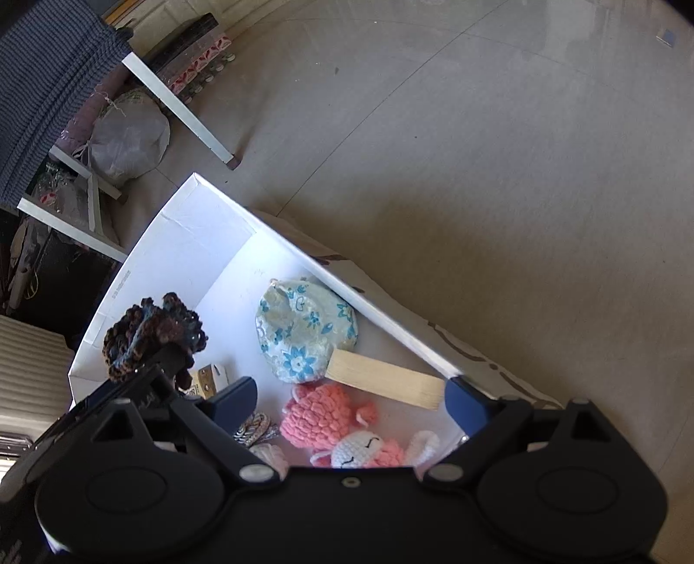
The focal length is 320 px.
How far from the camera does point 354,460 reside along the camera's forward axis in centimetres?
20.3

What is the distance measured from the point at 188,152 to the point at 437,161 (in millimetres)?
682

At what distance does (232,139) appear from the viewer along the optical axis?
2.287 ft

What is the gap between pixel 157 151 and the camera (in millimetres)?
773

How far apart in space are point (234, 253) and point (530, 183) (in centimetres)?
45.7

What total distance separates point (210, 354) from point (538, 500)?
13.34 inches

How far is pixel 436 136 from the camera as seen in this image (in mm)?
523

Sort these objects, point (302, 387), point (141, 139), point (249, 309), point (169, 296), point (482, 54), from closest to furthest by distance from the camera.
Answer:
point (169, 296), point (302, 387), point (249, 309), point (482, 54), point (141, 139)

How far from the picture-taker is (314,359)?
10.03 inches

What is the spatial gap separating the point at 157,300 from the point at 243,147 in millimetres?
524

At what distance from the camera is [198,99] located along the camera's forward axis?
2.777ft

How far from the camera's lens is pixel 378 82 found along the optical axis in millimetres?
610

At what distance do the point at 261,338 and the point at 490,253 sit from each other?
1.117ft

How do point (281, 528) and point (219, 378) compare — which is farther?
point (219, 378)

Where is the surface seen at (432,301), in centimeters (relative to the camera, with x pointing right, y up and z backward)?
(11.0, -0.1, -44.6)

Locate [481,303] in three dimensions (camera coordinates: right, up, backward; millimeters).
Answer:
(177, -3, -424)

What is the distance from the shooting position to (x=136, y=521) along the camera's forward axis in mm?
35

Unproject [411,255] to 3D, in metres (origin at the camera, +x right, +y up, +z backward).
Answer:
(0.085, 0.068, -0.474)

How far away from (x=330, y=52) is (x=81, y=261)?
87.6 cm

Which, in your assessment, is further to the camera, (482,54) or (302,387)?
(482,54)

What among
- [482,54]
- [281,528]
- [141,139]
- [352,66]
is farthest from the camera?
[141,139]

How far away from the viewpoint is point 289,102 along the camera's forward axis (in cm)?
67.6

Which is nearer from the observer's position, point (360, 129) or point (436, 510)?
point (436, 510)
